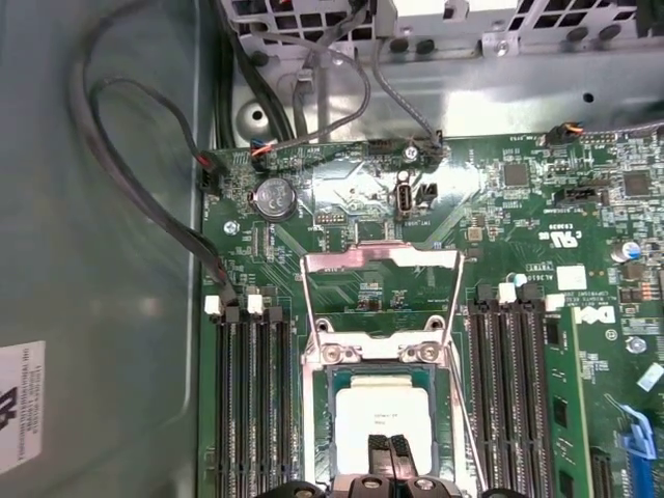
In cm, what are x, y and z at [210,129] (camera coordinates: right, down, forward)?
(-7.0, -7.2, 23.5)

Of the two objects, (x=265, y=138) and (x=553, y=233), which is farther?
(x=265, y=138)

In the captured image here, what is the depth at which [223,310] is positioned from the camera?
0.197m

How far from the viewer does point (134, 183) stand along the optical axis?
0.135 m

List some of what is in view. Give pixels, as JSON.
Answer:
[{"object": "cpu cover", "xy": [382, 254]}]

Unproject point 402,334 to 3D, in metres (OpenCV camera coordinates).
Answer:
(0.034, 0.039, 0.199)

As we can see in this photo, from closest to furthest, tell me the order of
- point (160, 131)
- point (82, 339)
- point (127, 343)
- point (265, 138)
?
point (82, 339) < point (127, 343) < point (160, 131) < point (265, 138)

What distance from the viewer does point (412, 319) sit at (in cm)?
20.2

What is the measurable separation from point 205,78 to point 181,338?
0.475 ft

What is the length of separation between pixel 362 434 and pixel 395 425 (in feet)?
0.052

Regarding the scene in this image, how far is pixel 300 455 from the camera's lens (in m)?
0.197

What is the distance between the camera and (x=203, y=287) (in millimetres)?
211

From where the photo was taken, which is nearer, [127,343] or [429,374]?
[127,343]

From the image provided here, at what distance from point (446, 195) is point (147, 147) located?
142 millimetres

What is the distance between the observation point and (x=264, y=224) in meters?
0.215

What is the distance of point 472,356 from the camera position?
196 mm

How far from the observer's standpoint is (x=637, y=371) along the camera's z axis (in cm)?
19.1

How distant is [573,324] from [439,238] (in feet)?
0.232
